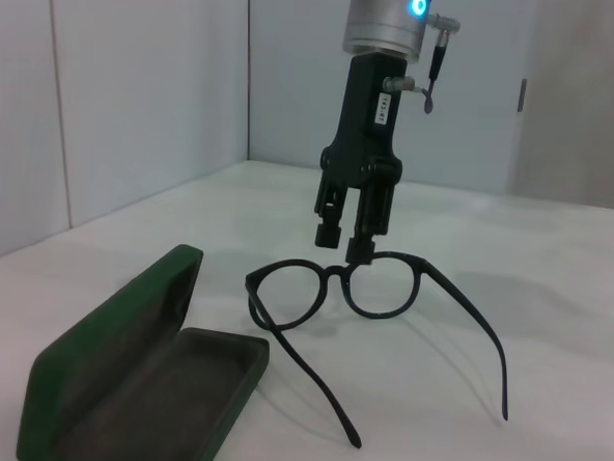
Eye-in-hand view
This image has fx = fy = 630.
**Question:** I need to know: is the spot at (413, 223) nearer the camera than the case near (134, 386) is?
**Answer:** no

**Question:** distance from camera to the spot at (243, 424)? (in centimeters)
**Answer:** 36.4 centimeters

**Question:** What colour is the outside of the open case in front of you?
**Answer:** The outside of the open case is dark green.

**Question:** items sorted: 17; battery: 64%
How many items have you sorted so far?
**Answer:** I have sorted 17 items so far.

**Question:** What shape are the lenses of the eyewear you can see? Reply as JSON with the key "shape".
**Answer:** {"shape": "round"}

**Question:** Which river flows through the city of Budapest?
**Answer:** The Danube

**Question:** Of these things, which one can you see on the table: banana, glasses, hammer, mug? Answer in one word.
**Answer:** Glasses

